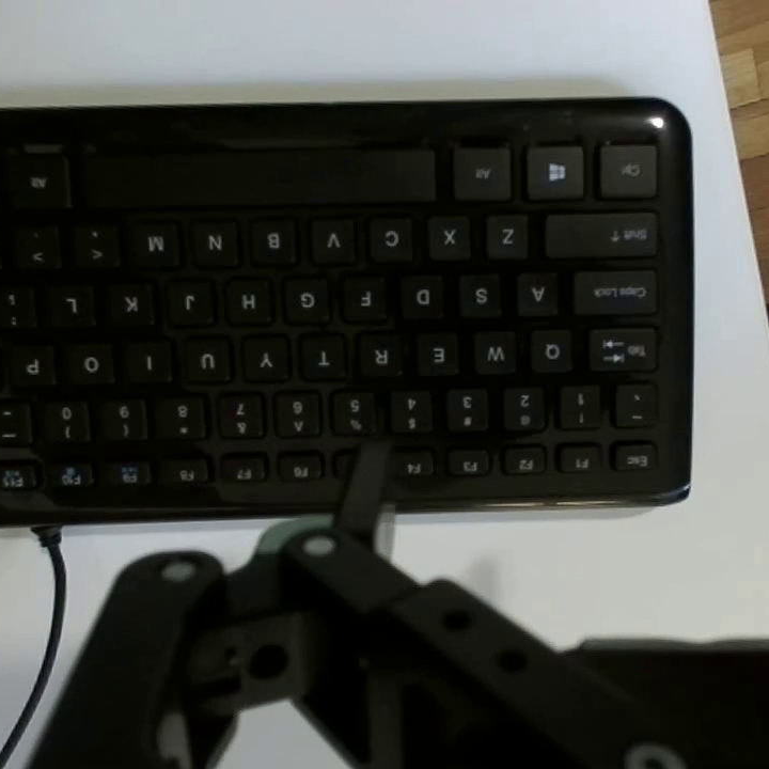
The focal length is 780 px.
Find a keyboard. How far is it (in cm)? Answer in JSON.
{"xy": [116, 305], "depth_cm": 25.6}
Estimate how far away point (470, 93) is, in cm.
26.5
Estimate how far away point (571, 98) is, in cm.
25.6
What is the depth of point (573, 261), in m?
0.260
